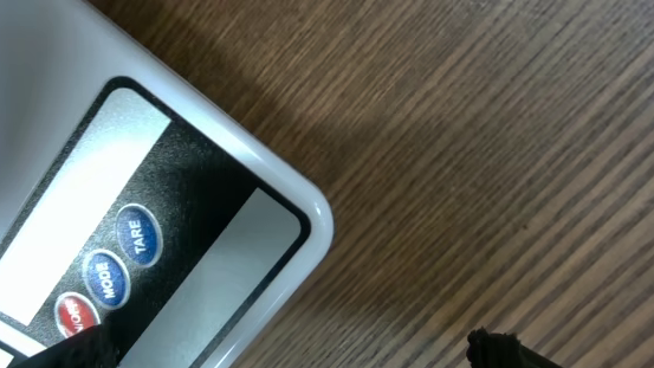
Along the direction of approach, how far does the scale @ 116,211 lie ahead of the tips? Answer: 0.9 centimetres along the approach axis.
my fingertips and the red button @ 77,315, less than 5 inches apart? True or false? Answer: True.
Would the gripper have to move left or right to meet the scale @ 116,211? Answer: That's left.
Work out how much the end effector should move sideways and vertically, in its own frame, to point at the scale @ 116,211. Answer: Go 4.2 centimetres to the left and 3.4 centimetres up.
